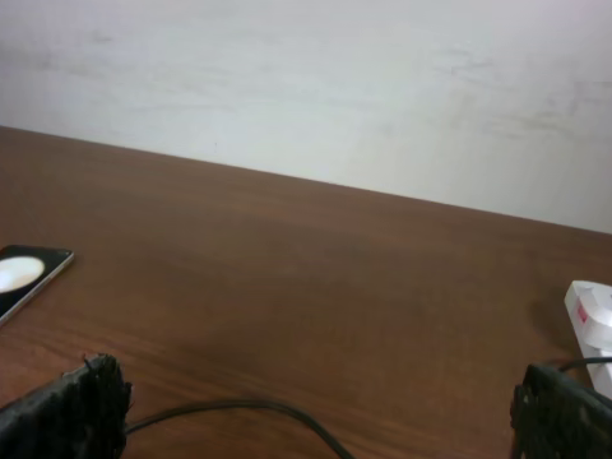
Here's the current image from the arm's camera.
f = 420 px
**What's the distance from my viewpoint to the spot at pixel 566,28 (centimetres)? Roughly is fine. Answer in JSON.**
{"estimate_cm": 47}

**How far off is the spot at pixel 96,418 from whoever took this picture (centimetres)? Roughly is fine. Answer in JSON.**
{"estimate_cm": 9}

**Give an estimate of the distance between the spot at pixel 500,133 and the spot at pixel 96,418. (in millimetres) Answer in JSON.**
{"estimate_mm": 573}

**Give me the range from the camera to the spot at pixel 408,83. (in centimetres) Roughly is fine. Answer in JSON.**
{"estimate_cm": 55}

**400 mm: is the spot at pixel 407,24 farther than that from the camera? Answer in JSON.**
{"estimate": true}

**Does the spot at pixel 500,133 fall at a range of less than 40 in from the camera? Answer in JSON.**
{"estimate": true}

